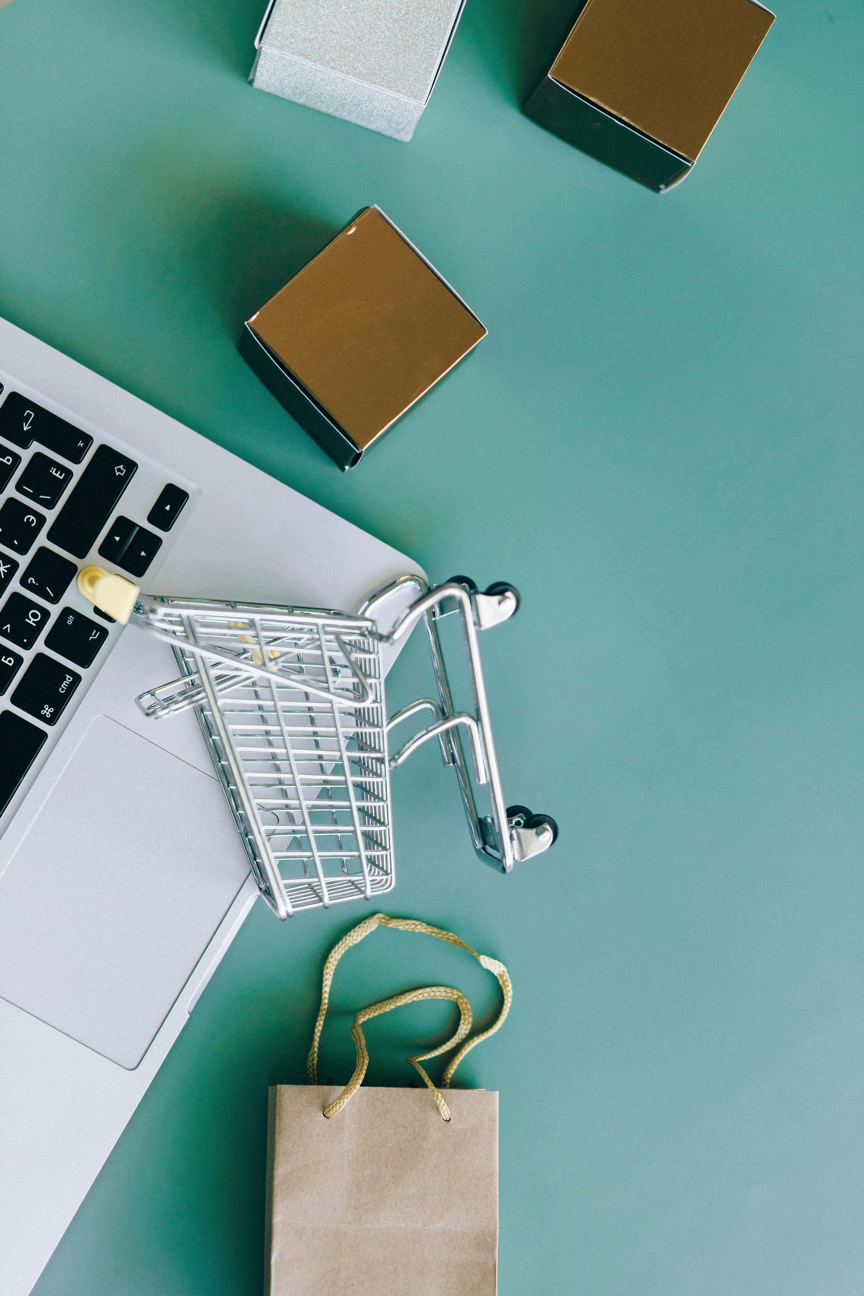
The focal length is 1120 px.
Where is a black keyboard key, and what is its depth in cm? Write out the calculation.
Location: (92, 500)
Edge pixels: (64, 548), (119, 454)
Size in pixels = sqrt((119 - 64)**2 + (548 - 454)**2) = 109 px
Real size ~ 3.9 cm
Distance from the camera = focal length * real size / size in pixels = 1120 * 3.9 / 109 = 40.1 cm
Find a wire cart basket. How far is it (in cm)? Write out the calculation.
Location: (333, 731)
Edge pixels: (131, 618), (547, 848)
Size in pixels = sqrt((547 - 131)**2 + (848 - 618)**2) = 475 px
Real size ~ 16.5 cm
Distance from the camera = focal length * real size / size in pixels = 1120 * 16.5 / 475 = 38.9 cm
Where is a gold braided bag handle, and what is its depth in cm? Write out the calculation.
Location: (399, 1002)
Edge pixels: (306, 1064), (498, 960)
Size in pixels = sqrt((498 - 306)**2 + (1064 - 960)**2) = 218 px
Real size ~ 8.8 cm
Distance from the camera = focal length * real size / size in pixels = 1120 * 8.8 / 218 = 45.2 cm
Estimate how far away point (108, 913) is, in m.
0.41
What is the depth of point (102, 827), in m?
0.41
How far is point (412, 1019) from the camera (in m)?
0.46
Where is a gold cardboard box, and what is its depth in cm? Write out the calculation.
Location: (359, 337)
Edge pixels: (297, 420), (419, 252)
Size in pixels = sqrt((419 - 297)**2 + (420 - 252)**2) = 208 px
Real size ~ 7.6 cm
Distance from the camera = focal length * real size / size in pixels = 1120 * 7.6 / 208 = 40.9 cm
